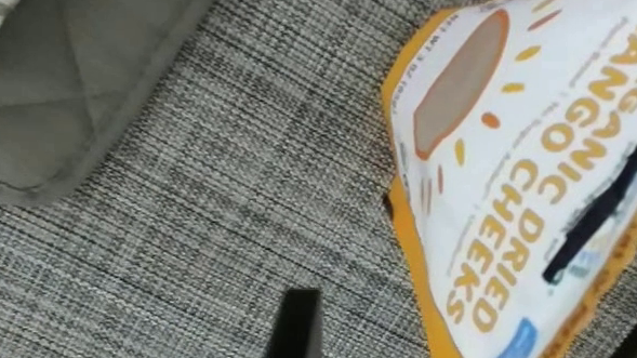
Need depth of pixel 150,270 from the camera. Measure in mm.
Around 360 mm

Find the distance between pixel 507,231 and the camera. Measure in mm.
Around 214 mm

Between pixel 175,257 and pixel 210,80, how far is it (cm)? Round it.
Around 8 cm

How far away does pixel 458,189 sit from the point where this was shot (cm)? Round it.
Around 24 cm

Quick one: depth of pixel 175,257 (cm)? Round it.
Around 36 cm

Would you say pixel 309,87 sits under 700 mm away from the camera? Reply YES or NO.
YES

